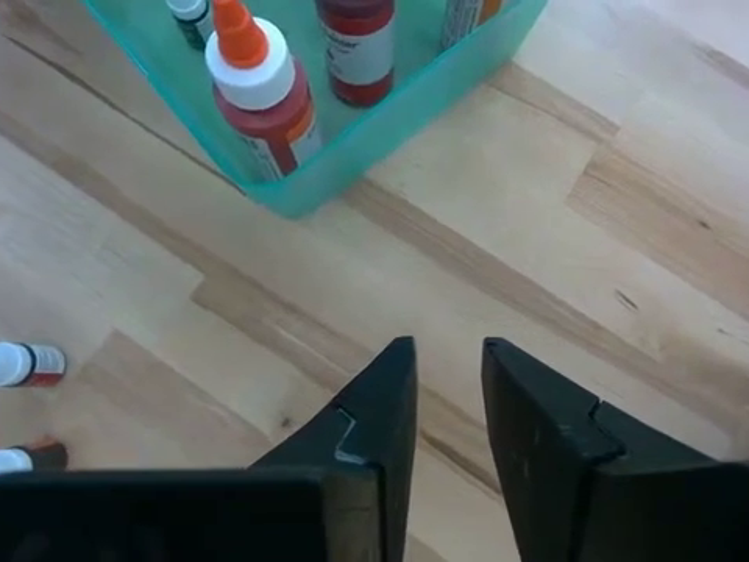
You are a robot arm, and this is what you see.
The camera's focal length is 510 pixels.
If the gripper is at the image centre, which way, left or right, must it move in the image to get away from the orange cap at (x=242, y=36)? Answer: Right.
If this photo were printed as a transparency, would the orange cap at (x=242, y=36) appear on the left or right when viewed face-down? Answer: Right.
